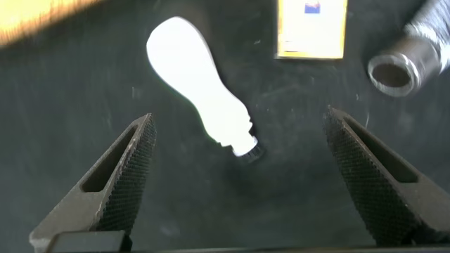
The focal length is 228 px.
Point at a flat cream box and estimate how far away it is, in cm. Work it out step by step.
Position in the image: (311, 28)
Endpoints: (277, 29), (345, 30)
Size in the image = sqrt((345 - 277)**2 + (30 - 29)**2) = 68 px
Physical size ~ 6.4 cm
Depth = focal length * physical size / size in the image = 228 * 6.4 / 68 = 21.5 cm
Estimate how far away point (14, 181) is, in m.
0.230
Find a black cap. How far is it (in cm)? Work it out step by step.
Position in the image: (251, 154)
Endpoints: (241, 163), (262, 147)
Size in the image = sqrt((262 - 241)**2 + (163 - 147)**2) = 26 px
Physical size ~ 2.7 cm
Depth = focal length * physical size / size in the image = 228 * 2.7 / 26 = 23.7 cm
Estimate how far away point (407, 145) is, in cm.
24.5
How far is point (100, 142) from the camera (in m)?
0.232
